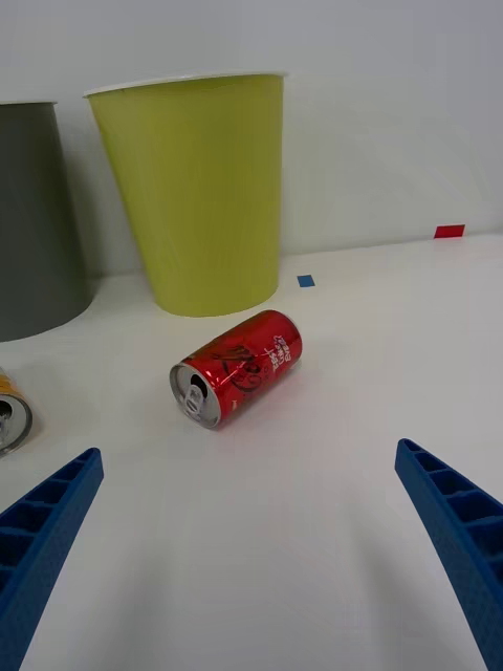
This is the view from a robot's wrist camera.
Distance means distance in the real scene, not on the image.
Next, the distance between the spot at pixel (21, 156) and the spot at pixel (147, 401).
My estimate is 26.5 centimetres.

In this photo, does the spot at pixel (292, 129) lie less than 110 centimetres from the point the shot was taken from?
yes

What distance separates the spot at pixel (374, 495) from the camera?
That's 24.2 centimetres.

In terms of depth, which comes first from the camera: the spot at pixel (230, 300) or the spot at pixel (486, 414)?
The spot at pixel (486, 414) is closer to the camera.

